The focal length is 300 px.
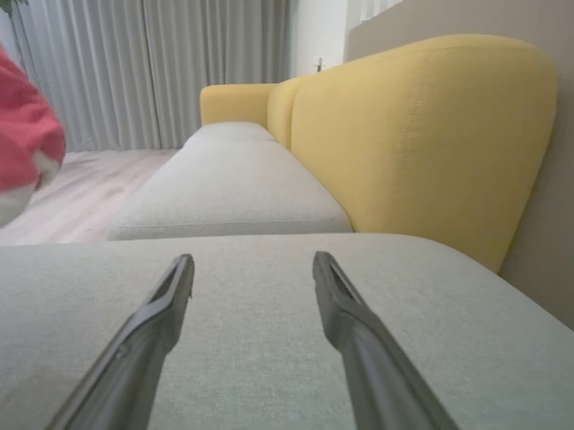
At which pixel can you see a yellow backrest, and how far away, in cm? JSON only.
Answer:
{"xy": [423, 131], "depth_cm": 55.0}

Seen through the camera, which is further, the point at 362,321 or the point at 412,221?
the point at 412,221

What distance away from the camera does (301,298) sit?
30.3cm

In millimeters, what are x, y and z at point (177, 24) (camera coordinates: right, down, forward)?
(-1176, -2056, 3174)

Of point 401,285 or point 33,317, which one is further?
point 401,285

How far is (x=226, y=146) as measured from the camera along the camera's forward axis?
1.327 meters

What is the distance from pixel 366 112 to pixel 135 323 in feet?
2.255

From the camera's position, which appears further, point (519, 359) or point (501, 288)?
point (501, 288)

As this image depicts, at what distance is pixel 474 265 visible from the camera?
436 millimetres

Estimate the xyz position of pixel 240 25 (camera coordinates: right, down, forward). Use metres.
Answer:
(-0.517, -2.058, 3.298)

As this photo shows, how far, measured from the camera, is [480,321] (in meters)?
0.300

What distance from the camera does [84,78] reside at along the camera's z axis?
3.173 m

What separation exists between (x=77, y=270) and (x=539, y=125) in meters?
0.766

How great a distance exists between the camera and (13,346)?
211 millimetres

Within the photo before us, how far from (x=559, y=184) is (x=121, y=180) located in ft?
7.788

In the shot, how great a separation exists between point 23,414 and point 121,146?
3.945 meters

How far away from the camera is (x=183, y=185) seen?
739 millimetres

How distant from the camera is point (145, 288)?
0.978 feet
